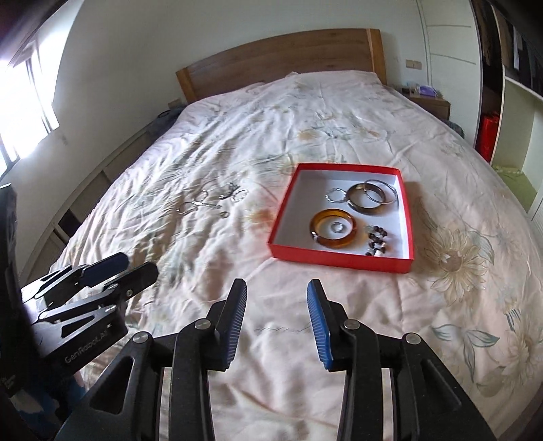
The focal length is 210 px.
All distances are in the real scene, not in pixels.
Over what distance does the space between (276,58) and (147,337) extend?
76.67 inches

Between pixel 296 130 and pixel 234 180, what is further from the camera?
pixel 296 130

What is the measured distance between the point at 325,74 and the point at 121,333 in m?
1.59

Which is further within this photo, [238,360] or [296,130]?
[296,130]

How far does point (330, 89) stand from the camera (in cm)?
103.4

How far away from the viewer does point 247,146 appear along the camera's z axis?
0.63 metres

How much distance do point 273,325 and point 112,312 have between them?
20.5cm

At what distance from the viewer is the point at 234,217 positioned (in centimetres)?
41.0

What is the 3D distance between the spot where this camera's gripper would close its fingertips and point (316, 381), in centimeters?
14.8

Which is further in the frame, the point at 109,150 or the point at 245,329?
the point at 109,150

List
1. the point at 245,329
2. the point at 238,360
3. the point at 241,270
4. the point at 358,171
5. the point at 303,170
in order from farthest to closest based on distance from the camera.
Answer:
the point at 303,170, the point at 358,171, the point at 241,270, the point at 245,329, the point at 238,360

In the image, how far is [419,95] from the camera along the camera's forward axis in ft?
3.71

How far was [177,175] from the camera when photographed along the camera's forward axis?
61.9 centimetres

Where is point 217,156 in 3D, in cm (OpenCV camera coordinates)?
(-18.1, -22.8, 59.6)

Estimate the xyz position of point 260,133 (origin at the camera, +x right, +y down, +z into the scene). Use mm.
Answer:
(-59, -346, 684)

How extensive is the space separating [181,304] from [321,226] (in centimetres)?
26.6

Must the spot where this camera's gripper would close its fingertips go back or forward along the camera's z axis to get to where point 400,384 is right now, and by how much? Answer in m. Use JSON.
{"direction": "back", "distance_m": 0.080}

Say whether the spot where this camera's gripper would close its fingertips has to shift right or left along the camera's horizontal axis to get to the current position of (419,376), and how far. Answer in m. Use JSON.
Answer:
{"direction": "right", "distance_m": 0.047}

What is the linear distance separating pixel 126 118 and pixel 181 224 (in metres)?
1.81

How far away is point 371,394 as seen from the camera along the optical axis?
0.141 ft

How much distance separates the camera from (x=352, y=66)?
1.26 metres

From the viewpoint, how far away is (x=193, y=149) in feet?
2.51

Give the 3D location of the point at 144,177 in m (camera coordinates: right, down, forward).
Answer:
(-0.554, -0.226, 0.733)

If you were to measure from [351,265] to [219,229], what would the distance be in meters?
0.26

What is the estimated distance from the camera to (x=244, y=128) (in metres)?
0.76

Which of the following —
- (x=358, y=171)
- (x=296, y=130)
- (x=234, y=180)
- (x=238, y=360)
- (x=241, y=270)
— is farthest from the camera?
(x=296, y=130)

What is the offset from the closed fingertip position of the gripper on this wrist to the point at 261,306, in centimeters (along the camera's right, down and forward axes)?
(-2.3, 6.7, 14.9)
